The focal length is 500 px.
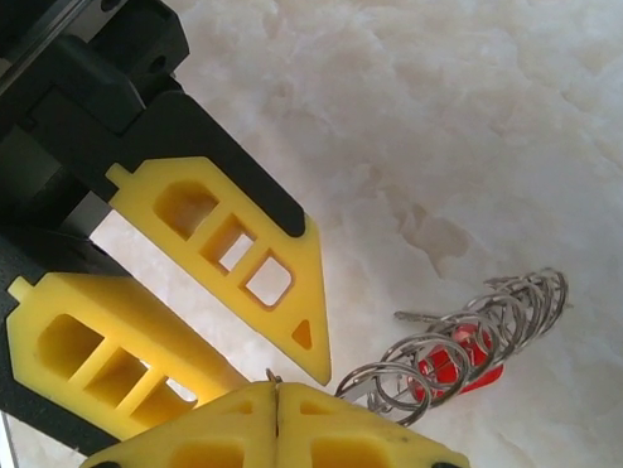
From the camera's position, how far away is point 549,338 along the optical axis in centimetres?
25.4

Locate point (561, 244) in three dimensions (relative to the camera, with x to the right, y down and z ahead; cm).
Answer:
(13.1, 0.5, 27.0)

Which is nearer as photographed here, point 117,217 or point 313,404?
point 313,404

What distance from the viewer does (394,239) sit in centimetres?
28.9

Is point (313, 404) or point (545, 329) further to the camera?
point (545, 329)

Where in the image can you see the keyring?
(478, 317)

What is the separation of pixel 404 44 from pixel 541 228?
0.507 ft

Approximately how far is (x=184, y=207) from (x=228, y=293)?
0.068 feet

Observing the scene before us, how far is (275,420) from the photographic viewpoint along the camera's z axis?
0.075 m

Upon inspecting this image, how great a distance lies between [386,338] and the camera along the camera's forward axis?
269 millimetres

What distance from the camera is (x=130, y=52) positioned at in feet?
0.380

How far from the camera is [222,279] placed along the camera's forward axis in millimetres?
103

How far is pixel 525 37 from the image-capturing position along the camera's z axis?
322mm

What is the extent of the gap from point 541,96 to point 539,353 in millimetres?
153

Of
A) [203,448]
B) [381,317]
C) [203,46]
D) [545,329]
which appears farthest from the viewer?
[203,46]

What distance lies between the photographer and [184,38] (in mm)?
126

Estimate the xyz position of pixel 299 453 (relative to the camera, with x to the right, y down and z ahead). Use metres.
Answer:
(-0.002, 0.029, 0.067)

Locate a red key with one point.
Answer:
[450, 371]

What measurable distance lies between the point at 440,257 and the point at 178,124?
0.692 feet
